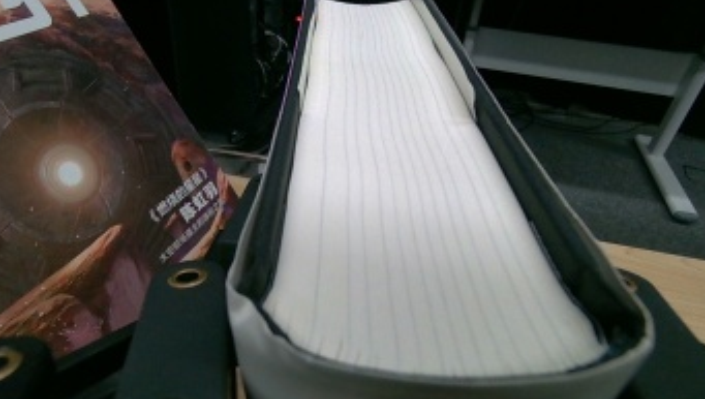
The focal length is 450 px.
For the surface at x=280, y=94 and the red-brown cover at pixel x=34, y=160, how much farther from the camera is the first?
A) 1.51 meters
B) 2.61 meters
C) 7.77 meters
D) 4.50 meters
A) 1.51 meters
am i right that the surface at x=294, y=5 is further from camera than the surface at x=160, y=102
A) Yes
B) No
A) Yes
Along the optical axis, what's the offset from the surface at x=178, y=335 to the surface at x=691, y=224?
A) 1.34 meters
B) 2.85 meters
A) 1.34 meters
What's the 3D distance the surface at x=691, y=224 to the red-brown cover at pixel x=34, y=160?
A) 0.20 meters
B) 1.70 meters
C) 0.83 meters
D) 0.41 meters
B) 1.70 meters
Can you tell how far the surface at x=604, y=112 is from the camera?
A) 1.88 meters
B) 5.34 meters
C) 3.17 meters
A) 1.88 meters
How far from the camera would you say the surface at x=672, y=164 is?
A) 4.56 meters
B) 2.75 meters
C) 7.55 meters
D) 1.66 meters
D) 1.66 meters
